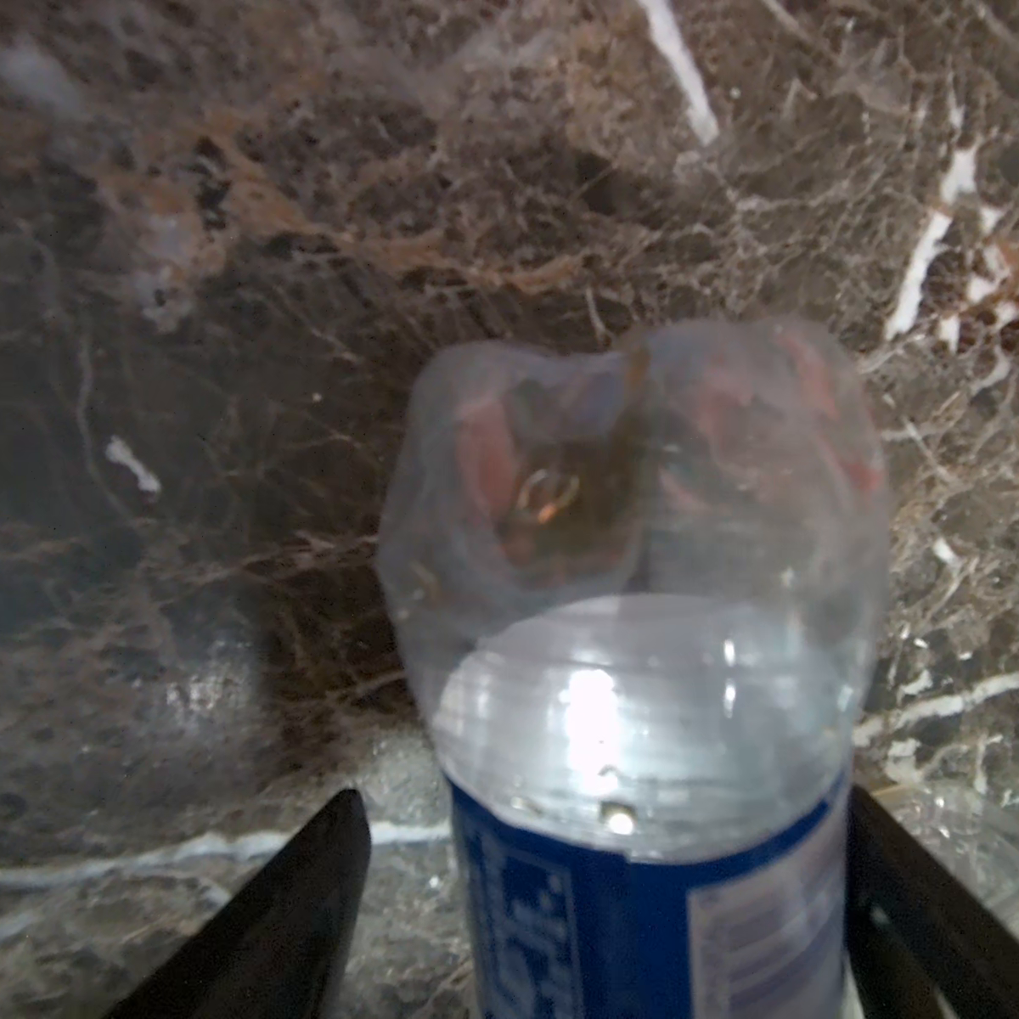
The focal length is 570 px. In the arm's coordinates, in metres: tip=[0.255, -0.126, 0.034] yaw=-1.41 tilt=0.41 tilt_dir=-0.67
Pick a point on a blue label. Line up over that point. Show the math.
Blue label: at (602, 936)
Spot straight below the gripper: (551, 733)
Gap right in the image ≈ -0.009 m (as if seen from straight overhead; perspective puts the point's pixel right of the landing spot)
Gap up in the image ≈ 0.014 m (as if seen from straight overhead; perspective puts the point's pixel below the landing spot)
Image right, in the arm's axes = (cos(yaw), sin(yaw)) = (cos(-1.41), sin(-1.41)) = (0.160, -0.987)
Image up, in the arm's axes = (-sin(yaw), cos(yaw)) = (0.987, 0.160)
Move = gap right × image right + gap up × image up = -0.009 × (0.160, -0.987) + 0.014 × (0.987, 0.160) = (0.012, 0.011) m
New position = tip + move = (0.255, -0.126) + (0.012, 0.011) = (0.267, -0.115) m
Length of the move = √(0.012² + 0.011²) = 0.016 m
Lined up to begin with (within 0.02 m)? 0.016 < 0.02, so yes
